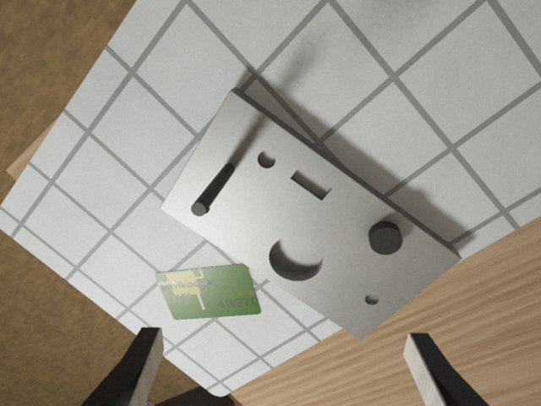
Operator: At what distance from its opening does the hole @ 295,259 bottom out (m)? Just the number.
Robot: 0.012
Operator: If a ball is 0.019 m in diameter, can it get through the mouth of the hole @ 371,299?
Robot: no
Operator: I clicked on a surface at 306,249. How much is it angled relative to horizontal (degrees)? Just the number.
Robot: 0
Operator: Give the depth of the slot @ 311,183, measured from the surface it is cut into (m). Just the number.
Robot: 0.005
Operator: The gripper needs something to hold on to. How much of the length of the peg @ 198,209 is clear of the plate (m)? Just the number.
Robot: 0.063
